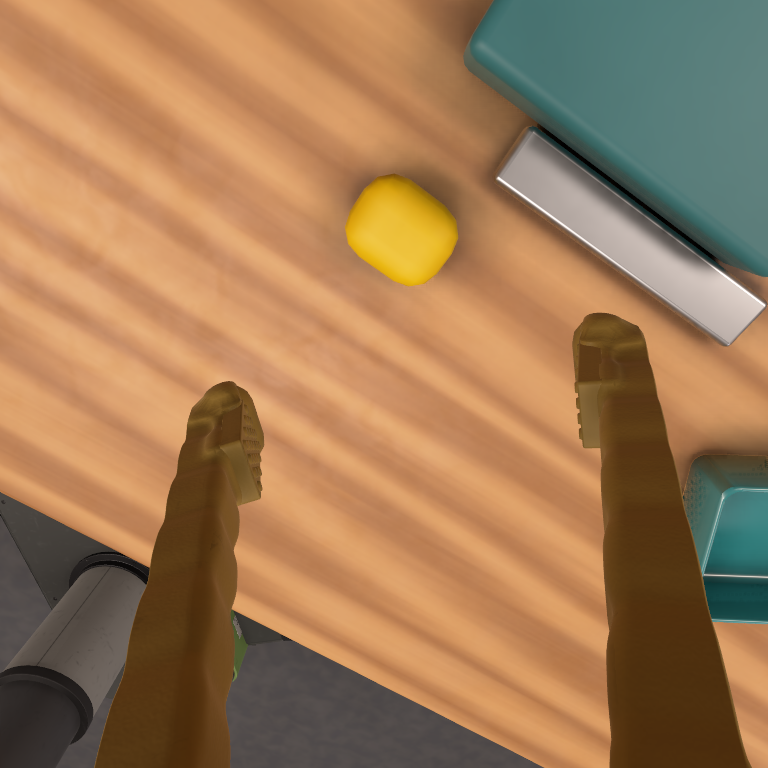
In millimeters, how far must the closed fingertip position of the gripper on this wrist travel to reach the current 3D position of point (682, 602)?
111

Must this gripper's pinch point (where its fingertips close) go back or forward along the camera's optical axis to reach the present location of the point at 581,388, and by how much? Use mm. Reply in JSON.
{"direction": "back", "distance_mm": 44}

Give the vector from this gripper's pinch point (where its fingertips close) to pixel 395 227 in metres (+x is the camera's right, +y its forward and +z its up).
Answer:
(-0.002, 0.121, 0.083)

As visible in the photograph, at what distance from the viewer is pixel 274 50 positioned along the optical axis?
30.5cm

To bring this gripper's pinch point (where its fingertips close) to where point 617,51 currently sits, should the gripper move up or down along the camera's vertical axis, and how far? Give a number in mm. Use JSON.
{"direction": "up", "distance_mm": 152}

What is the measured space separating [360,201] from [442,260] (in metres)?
0.054

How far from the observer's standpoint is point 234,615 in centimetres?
124.3

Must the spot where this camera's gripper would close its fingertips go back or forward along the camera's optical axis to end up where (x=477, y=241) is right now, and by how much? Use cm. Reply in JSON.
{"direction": "forward", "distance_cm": 16.5}

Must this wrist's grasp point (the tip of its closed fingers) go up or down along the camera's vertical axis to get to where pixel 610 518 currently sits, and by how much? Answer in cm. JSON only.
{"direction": "down", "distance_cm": 2.1}

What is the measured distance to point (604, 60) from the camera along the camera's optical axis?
25.6 centimetres

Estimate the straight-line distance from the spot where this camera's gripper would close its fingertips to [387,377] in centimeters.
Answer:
20.2

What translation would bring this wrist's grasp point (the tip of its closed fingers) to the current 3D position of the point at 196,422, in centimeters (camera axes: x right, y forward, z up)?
(-6.1, -1.5, -1.1)

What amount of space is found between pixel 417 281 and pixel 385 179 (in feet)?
0.184

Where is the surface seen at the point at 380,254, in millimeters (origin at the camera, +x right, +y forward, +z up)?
(-2, 302, 70)

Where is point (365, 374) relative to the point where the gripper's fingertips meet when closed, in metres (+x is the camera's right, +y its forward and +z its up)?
(-0.021, 0.202, 0.007)

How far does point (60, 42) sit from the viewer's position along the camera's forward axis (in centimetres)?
30.8

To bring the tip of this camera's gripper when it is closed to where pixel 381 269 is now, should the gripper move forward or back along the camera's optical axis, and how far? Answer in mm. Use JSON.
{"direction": "forward", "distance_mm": 138}

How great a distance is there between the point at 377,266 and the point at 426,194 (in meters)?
0.046

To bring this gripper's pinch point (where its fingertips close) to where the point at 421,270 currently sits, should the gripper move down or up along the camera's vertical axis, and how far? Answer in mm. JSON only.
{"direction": "up", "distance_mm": 62}

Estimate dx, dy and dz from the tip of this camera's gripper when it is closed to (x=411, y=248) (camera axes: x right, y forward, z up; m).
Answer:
(0.006, 0.124, 0.072)
